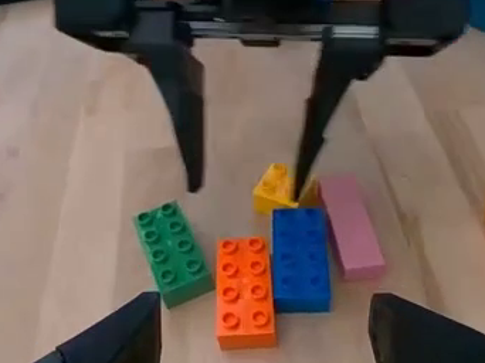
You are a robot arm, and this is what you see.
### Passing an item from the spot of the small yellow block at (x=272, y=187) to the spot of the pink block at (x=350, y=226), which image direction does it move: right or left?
Right.

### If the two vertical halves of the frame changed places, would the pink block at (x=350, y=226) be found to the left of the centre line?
Yes.

